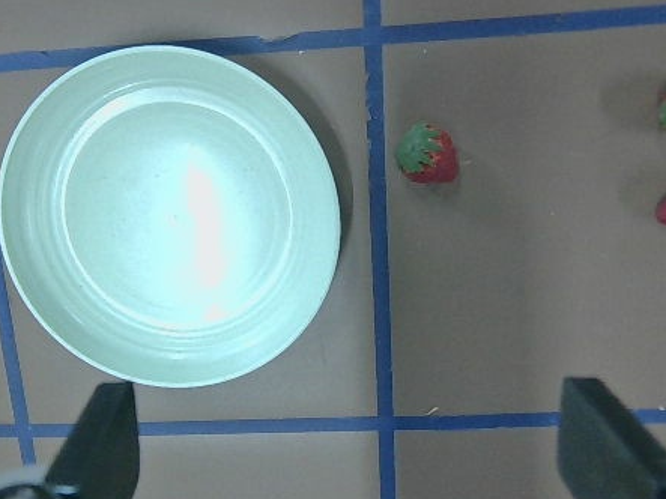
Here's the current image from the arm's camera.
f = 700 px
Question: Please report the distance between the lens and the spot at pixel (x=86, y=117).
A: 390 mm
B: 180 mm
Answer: A

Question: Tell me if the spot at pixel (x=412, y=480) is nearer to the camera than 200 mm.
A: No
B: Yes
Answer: A

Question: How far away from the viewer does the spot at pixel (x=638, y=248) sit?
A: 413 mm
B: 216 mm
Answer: A

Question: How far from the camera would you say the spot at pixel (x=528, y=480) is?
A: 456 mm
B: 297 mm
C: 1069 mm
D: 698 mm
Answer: A

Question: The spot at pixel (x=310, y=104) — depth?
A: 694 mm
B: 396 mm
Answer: B

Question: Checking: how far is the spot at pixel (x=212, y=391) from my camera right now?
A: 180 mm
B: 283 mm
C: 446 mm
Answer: C

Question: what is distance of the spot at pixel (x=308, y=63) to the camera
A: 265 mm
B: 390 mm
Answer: B

